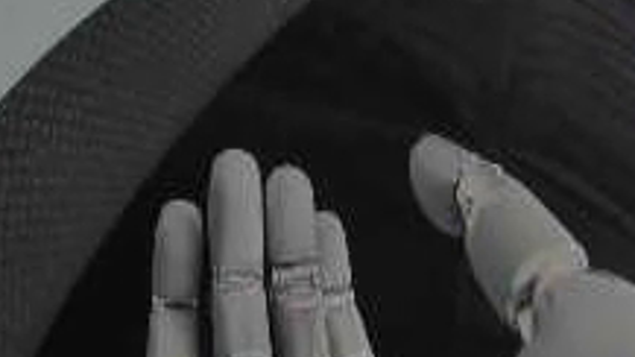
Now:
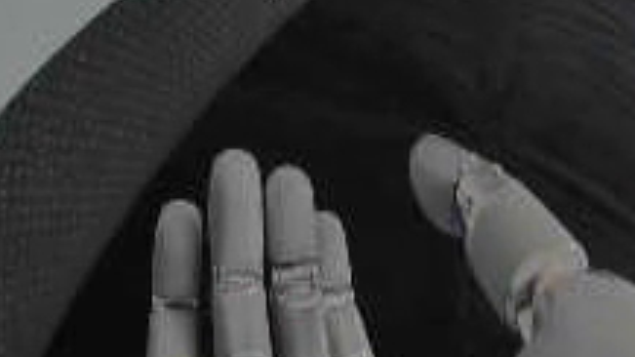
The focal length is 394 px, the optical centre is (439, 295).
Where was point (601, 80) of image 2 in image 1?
[602, 85]
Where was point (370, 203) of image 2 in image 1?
[370, 203]
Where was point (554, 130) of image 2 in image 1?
[555, 134]
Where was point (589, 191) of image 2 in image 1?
[589, 196]
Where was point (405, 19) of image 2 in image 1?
[407, 20]
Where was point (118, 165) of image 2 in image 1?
[118, 159]
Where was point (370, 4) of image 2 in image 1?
[372, 5]
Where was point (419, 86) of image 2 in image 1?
[421, 88]
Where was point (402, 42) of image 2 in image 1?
[404, 44]
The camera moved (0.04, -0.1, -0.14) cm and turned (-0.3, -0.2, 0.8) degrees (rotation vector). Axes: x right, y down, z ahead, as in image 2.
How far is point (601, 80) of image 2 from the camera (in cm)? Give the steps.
In image 1: (602, 85)
Lens distortion: too large to triangulate
Depth ≈ 143.4 cm
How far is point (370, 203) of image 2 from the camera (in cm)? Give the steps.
In image 1: (370, 203)
Lens distortion: too large to triangulate
Depth ≈ 80.3 cm
